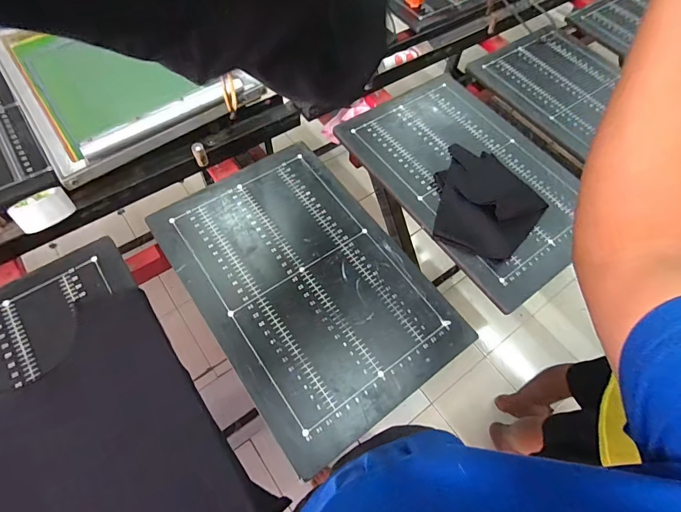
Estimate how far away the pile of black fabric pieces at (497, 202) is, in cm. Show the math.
Edge pixels: (433, 175), (533, 228)
Actual size ≈ 25.3 cm
Size in the image = √((533 − 433)² + (228 − 175)²) = 113 px
Focal length ≈ 380 px
Depth = focal length × actual size / size in the image = 380 × 25.3 / 113 = 85.1 cm
